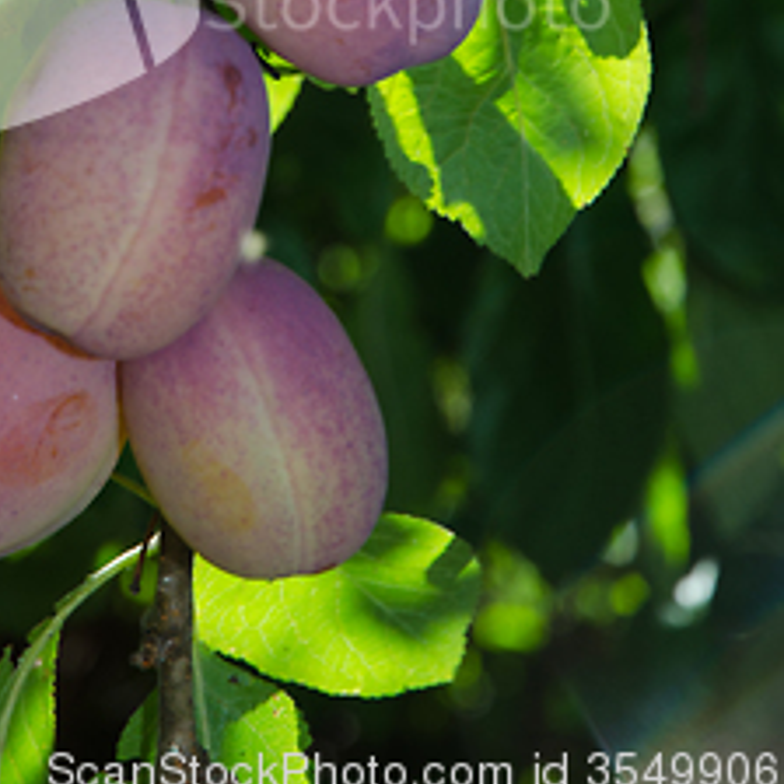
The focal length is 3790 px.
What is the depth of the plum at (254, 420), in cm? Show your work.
Edge pixels: (258, 260), (256, 579)
Physical size ≈ 4.0 cm
Size in the image = √((258 − 256)² + (579 − 260)²) = 319 px
Depth = focal length × physical size / size in the image = 3790 × 4.0 / 319 = 47.5 cm
